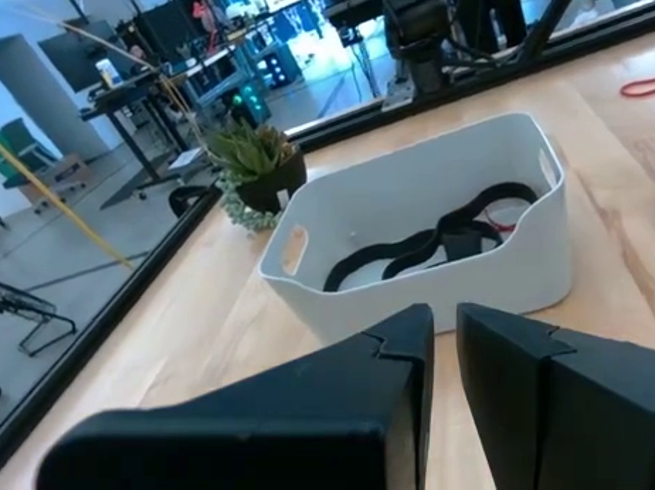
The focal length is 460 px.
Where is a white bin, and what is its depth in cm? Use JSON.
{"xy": [382, 200], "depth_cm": 39.0}
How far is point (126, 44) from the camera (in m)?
3.84
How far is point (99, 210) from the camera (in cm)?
445.3
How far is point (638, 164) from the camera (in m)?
0.37
